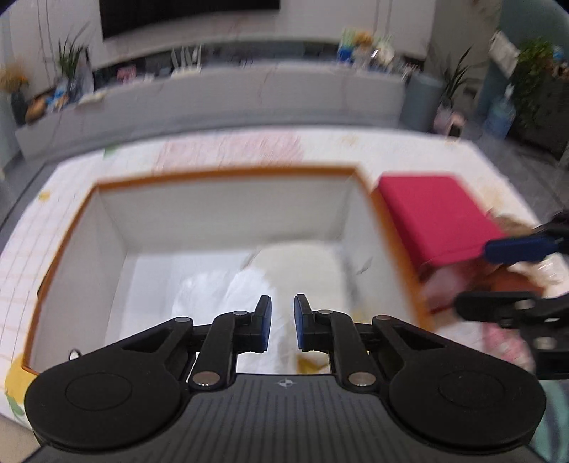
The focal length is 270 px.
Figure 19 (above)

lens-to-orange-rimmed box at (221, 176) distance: 275 millimeters
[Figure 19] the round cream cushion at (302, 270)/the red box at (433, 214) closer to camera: the red box
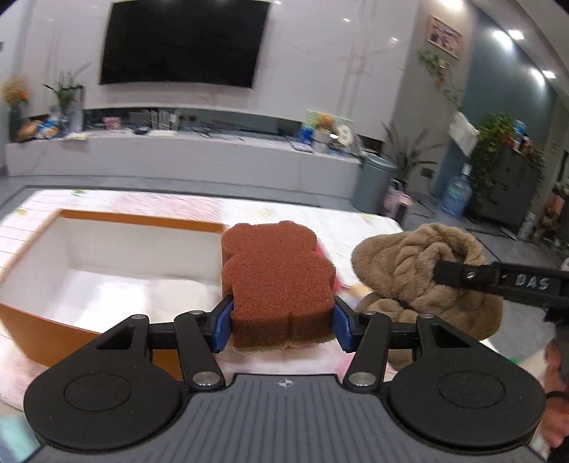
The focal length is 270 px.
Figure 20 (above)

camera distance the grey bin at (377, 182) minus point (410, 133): -283 millimeters
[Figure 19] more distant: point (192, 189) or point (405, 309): point (192, 189)
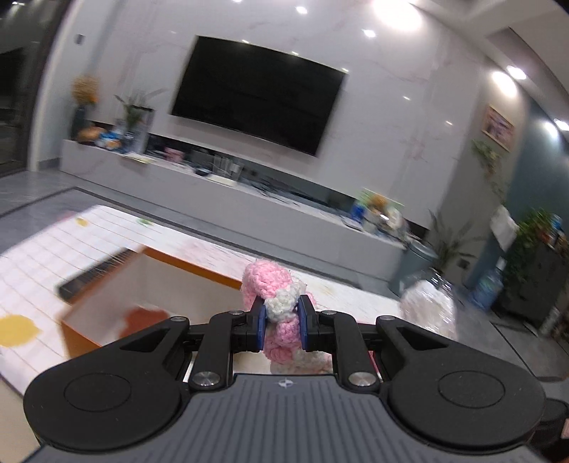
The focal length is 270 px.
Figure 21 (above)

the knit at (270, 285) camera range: 140 millimeters
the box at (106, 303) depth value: 294 millimeters
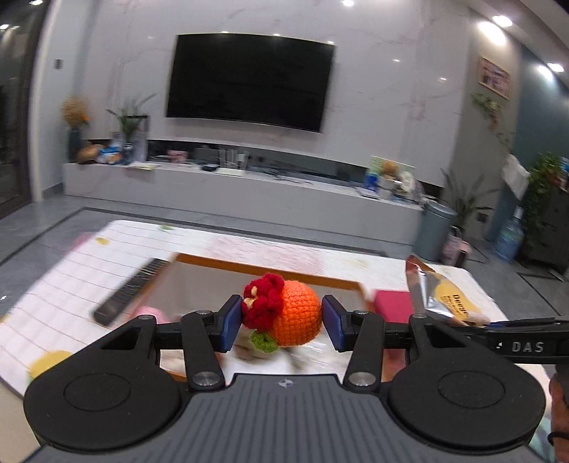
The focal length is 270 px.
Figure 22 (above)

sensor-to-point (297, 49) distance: 1535 millimeters
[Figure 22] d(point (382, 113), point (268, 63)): 937 millimeters
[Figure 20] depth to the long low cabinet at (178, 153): 1690 millimeters
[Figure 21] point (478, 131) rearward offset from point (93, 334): 1530 millimeters
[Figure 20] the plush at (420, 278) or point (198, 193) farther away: point (198, 193)
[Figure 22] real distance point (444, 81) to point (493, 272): 1653 millimeters
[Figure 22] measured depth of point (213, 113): 1773 millimeters
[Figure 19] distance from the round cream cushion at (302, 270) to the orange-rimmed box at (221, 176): 142 millimeters
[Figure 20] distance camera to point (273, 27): 1457 millimeters
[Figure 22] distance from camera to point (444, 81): 1610 millimeters
